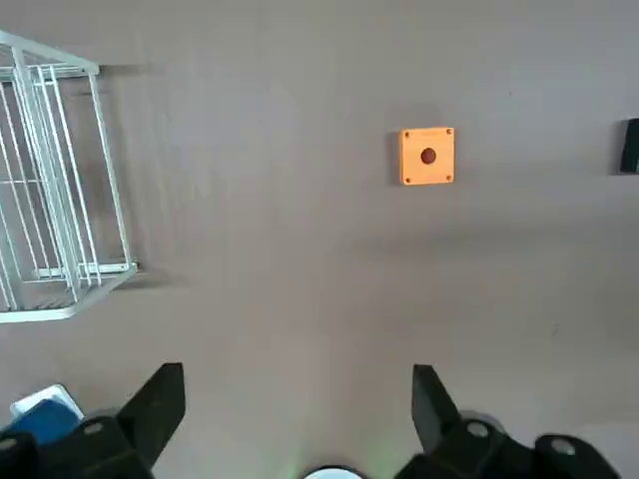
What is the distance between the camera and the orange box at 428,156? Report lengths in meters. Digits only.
0.552
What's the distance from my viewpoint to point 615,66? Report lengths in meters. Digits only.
0.538
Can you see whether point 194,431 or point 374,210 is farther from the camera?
point 194,431
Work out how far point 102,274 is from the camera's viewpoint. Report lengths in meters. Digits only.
0.627
